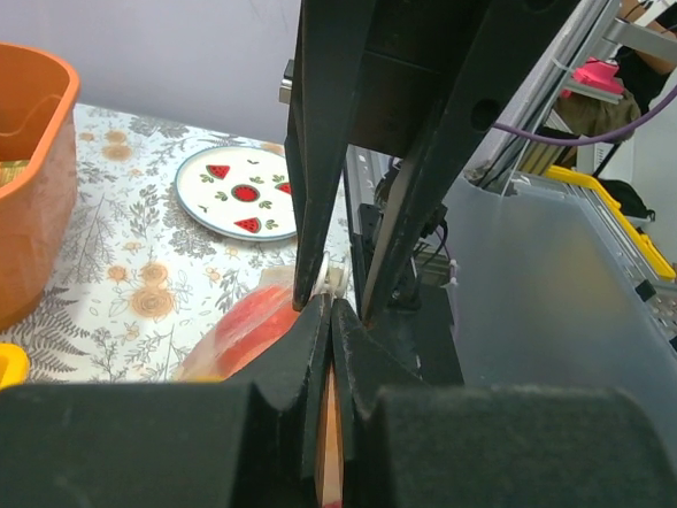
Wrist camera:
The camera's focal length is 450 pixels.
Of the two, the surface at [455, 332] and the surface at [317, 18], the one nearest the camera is the surface at [317, 18].
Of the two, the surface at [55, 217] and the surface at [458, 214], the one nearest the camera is the surface at [55, 217].
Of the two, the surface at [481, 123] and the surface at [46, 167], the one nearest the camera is the surface at [481, 123].
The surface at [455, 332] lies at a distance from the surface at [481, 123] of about 47.8 centimetres.
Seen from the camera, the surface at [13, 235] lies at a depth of 35.1 centimetres.
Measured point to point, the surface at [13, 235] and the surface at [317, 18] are 34.6 centimetres apart.
